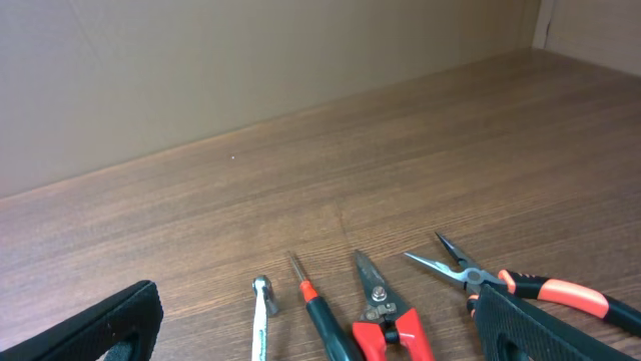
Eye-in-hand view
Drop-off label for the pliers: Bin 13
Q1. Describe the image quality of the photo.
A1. The photo is a little soft and grainy, but the tools can be made out clearly.

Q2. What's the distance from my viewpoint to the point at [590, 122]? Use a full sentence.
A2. In camera coordinates, the point at [590, 122] has a depth of 42 cm.

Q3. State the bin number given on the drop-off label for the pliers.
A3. The label gives bin number 13.

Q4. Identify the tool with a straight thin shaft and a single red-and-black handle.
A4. A screwdriver

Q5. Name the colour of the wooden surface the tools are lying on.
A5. Brown

